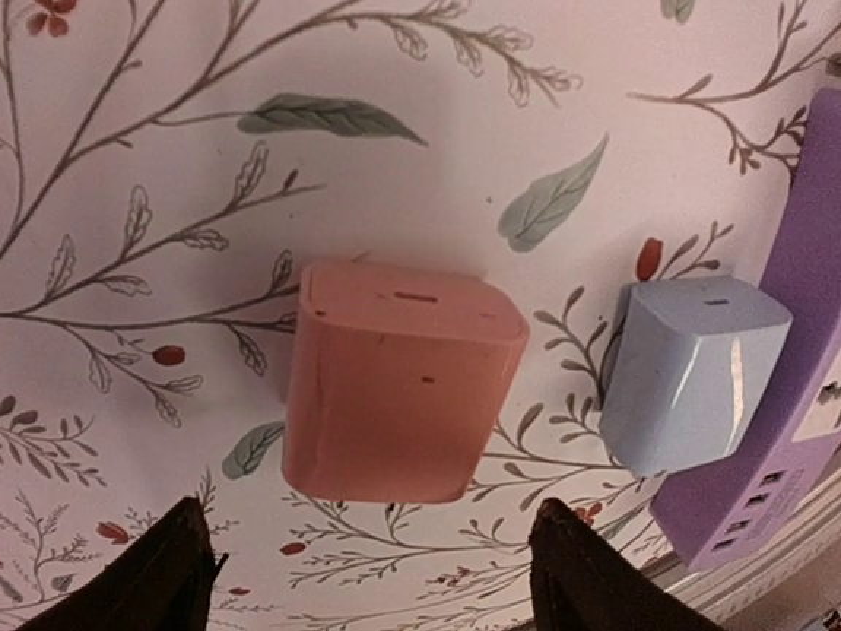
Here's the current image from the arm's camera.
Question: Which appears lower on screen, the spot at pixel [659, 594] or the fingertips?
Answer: In the image, the spot at pixel [659, 594] appears lower than the fingertips.

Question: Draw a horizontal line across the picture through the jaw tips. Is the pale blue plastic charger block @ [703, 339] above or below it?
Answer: The pale blue plastic charger block @ [703, 339] appears above the jaw tips in the picture.

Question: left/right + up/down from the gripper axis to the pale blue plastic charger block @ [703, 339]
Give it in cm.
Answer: It's 6.9cm right and 3.7cm up in the gripper's frame.

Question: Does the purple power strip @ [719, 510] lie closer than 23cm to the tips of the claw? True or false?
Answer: true

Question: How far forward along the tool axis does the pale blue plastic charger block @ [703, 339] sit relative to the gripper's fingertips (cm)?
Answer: Approximately 1.2cm.

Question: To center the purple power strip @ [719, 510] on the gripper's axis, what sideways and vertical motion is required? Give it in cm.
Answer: The alignment correction needed for the purple power strip @ [719, 510] in the tool frame is 10.8cm right and 2.9cm down.

